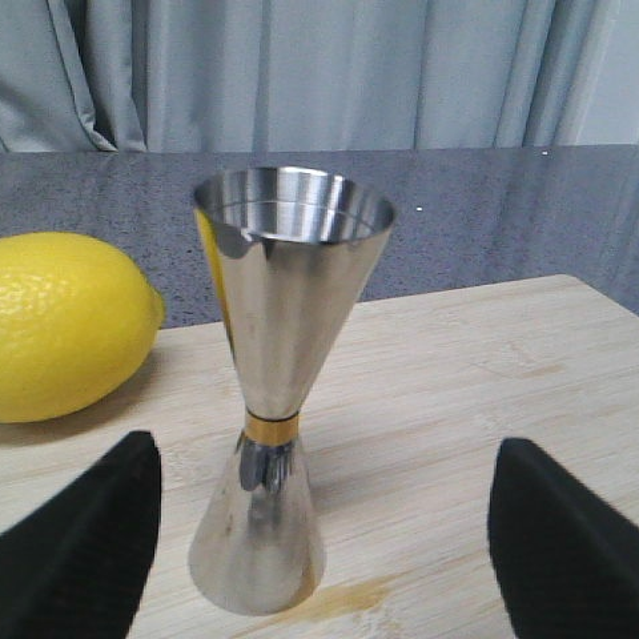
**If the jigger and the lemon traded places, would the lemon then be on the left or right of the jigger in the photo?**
right

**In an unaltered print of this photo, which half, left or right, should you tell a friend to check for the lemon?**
left

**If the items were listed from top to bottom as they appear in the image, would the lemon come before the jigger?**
no

